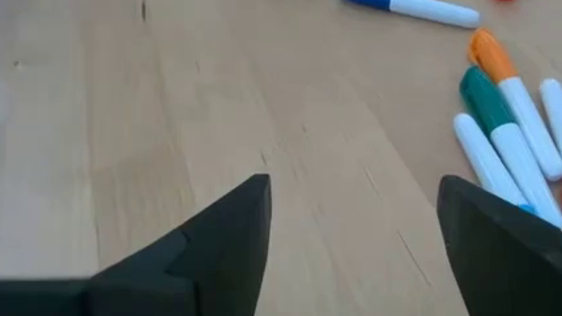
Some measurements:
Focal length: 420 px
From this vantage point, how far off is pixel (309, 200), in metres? 0.191 metres
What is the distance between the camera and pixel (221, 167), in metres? 0.211 metres
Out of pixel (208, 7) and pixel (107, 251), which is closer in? pixel (107, 251)
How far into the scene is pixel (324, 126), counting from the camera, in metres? 0.211 metres
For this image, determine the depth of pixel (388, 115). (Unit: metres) 0.206 metres
